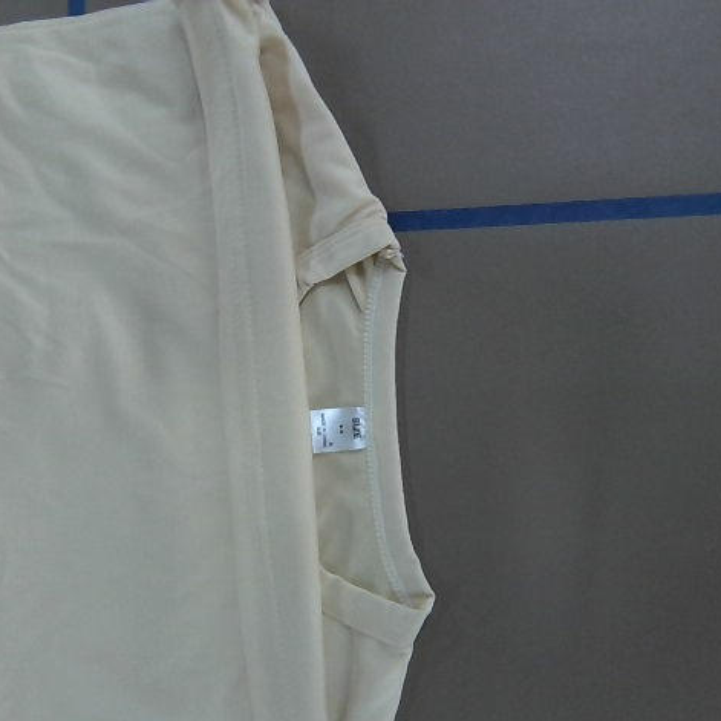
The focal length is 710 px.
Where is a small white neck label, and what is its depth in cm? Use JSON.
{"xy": [336, 429], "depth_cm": 33.4}
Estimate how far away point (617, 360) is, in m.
0.323
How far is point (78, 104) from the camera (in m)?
0.372
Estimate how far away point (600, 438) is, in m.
0.321
